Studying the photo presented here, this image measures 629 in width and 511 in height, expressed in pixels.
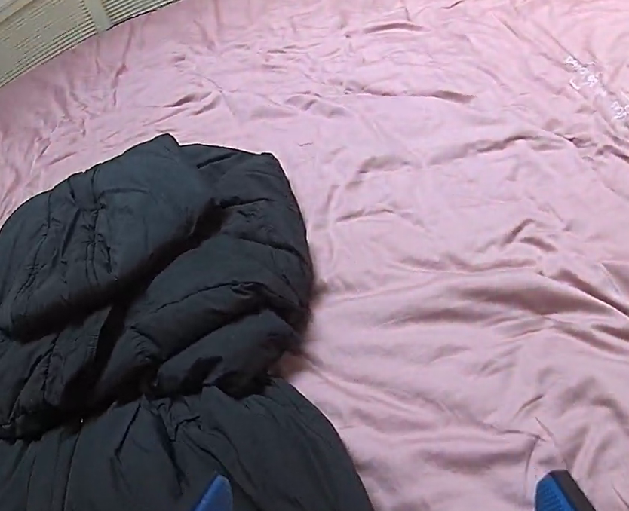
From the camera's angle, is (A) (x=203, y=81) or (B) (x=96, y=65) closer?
(A) (x=203, y=81)

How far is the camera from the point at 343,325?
0.422 metres

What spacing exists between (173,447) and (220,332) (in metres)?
0.104

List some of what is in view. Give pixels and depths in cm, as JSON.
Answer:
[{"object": "coat", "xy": [127, 370], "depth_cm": 37.6}]

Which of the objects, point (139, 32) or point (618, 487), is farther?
point (139, 32)

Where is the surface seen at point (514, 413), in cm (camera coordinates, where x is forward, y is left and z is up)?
(33.0, -16.0, -12.4)

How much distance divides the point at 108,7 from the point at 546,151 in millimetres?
1497

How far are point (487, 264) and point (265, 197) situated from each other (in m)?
0.238

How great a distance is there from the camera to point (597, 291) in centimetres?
37.5

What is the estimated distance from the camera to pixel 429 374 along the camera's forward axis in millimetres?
369

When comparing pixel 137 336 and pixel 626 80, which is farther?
pixel 626 80

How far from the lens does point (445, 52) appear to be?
0.700 meters

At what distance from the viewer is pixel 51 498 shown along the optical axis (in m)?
0.304

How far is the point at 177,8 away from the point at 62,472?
1198 mm

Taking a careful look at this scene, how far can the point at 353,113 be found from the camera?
607 mm

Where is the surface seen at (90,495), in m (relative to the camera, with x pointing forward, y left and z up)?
(0.297, 0.184, -0.174)

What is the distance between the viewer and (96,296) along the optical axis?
0.390m

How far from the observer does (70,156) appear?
771 mm
